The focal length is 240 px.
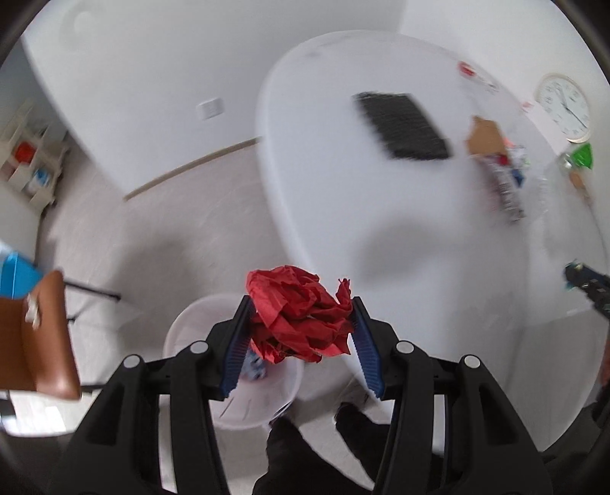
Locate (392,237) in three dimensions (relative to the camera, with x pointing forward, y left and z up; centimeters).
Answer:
(20.7, -8.5, 1.0)

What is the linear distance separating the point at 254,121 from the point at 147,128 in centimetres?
54.6

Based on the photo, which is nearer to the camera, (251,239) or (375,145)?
(375,145)

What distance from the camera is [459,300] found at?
0.187 meters

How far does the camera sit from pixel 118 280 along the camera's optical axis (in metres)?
0.888

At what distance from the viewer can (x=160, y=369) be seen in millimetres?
65

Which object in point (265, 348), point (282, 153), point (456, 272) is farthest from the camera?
point (282, 153)

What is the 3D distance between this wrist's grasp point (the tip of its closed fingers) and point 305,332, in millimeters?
37

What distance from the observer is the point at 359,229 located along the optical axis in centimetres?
20.9

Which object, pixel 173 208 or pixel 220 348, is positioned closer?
pixel 220 348

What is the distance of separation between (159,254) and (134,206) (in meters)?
0.374

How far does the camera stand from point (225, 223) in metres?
1.019

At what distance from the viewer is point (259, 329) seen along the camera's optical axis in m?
0.101

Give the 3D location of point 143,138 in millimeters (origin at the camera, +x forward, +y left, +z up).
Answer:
(811, 720, 508)

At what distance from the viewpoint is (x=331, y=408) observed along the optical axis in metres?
0.762

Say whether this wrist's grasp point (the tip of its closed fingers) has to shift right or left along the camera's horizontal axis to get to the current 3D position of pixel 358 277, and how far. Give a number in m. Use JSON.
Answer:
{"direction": "right", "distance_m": 0.049}

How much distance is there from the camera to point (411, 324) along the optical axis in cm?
17.9

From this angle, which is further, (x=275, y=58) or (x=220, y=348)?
(x=275, y=58)

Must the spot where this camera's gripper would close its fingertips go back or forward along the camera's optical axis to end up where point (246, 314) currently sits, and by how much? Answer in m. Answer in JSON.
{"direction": "back", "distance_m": 0.032}

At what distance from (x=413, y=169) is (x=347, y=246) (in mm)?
133

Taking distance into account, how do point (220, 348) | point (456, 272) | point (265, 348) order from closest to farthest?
point (220, 348), point (265, 348), point (456, 272)

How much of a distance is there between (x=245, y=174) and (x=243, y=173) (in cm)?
1.4

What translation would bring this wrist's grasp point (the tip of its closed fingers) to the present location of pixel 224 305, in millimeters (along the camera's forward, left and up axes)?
(299, 147, -75)

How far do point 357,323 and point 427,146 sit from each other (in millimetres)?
247

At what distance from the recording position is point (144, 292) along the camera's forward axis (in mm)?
882

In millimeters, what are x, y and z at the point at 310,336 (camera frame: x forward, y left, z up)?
(93, -4, -37)

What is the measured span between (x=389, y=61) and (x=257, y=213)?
0.823 m
